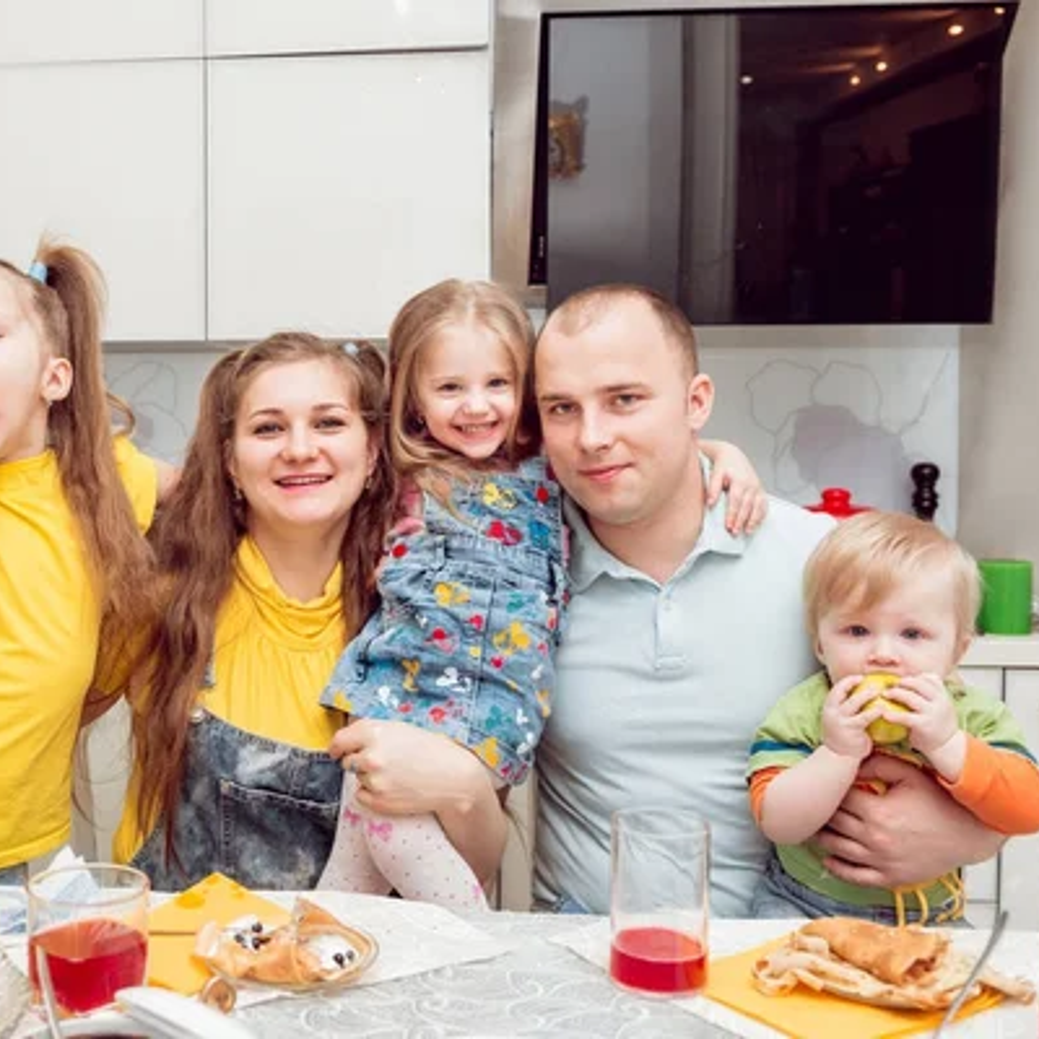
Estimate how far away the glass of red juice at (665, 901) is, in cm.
94.2
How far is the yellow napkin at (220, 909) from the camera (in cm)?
105.3
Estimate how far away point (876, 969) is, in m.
0.939
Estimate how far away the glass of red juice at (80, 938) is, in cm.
85.0
